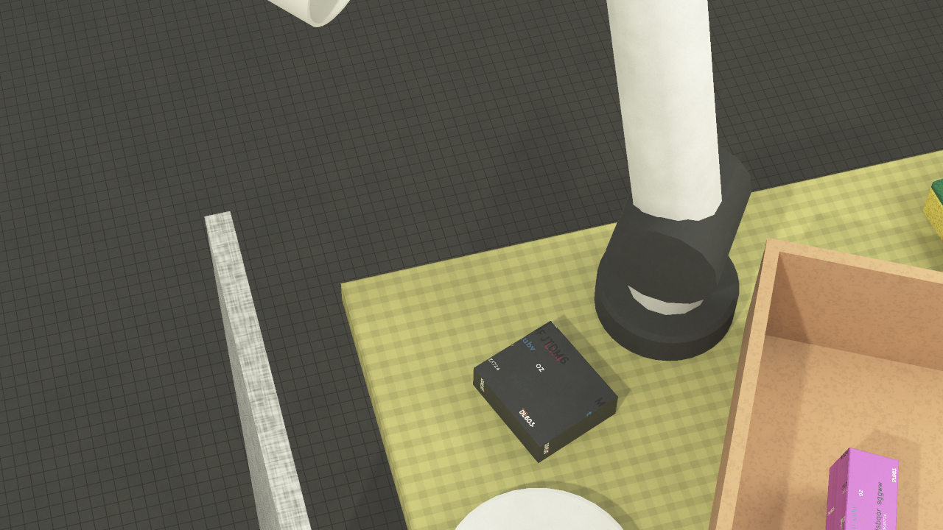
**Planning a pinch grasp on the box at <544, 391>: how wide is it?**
Around 8 cm.

